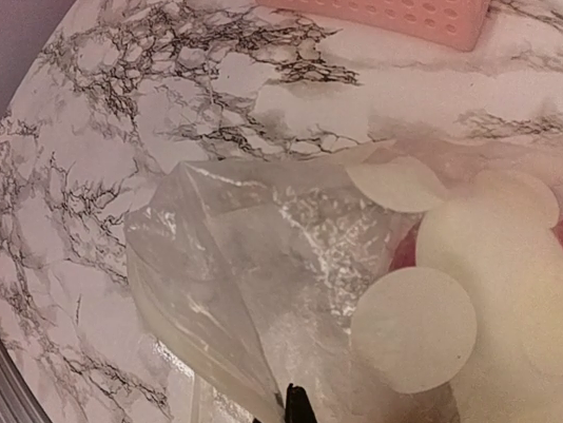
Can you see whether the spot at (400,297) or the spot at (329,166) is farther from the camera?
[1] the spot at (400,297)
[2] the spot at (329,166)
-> 2
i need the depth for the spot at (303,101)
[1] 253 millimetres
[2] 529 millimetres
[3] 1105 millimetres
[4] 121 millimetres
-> 1
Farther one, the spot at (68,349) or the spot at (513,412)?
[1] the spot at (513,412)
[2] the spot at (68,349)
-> 2
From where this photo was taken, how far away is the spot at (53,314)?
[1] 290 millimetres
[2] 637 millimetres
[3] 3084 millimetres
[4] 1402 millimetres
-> 1
